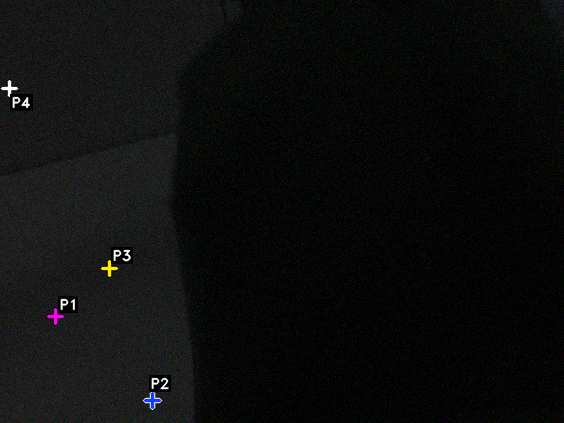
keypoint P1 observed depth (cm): 52
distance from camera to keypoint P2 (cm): 43
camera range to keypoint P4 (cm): 74
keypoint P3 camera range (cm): 57
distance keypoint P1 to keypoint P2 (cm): 11
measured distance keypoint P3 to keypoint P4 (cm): 24
